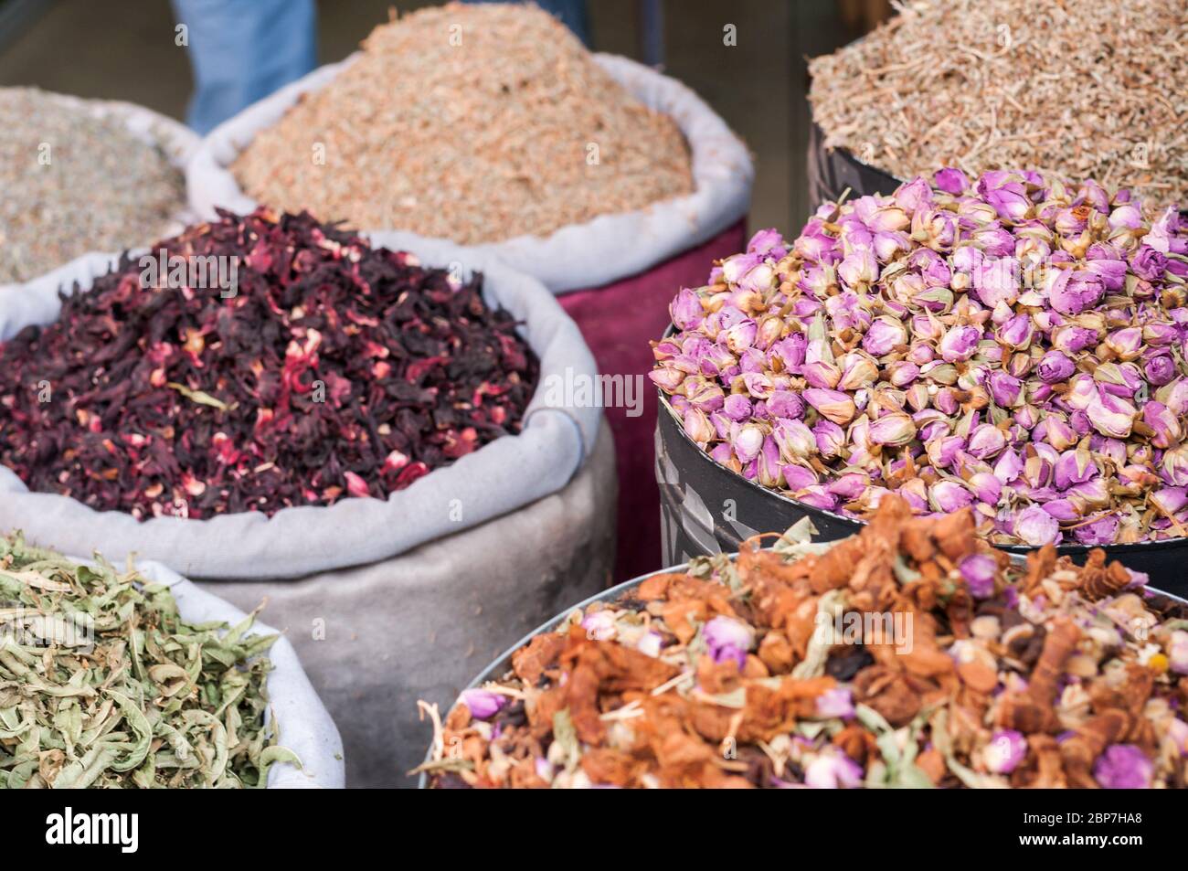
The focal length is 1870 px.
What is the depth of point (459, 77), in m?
1.263
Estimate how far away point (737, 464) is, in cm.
85.7
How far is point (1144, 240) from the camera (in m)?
0.889
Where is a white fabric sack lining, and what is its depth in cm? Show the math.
Location: (570, 242)
Edges: (190, 162), (747, 200)
Apparent span = sqrt((747 - 190)^2 + (200 - 162)^2) = 558 px
Actual span ≈ 37.0 cm
Distance = focal length * actual span / apparent span = 1870 * 37.0 / 558 = 124.0 cm
